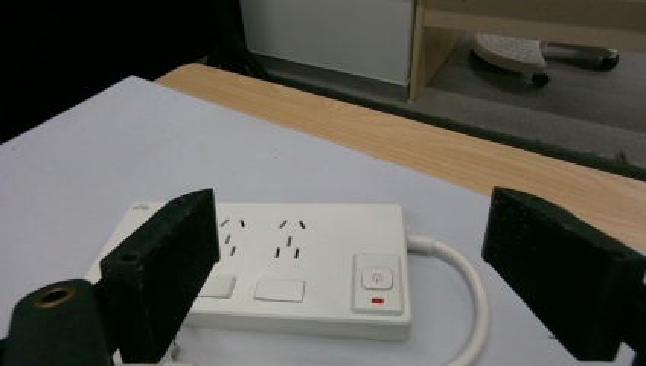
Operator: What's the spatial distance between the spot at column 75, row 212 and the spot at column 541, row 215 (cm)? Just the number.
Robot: 35.6
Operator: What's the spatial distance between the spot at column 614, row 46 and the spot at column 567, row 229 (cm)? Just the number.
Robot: 130.4
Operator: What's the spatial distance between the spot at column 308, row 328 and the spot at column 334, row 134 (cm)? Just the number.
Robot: 23.0
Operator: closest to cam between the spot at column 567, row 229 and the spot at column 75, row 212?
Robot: spot at column 567, row 229
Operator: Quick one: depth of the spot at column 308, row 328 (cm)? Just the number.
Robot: 19.4
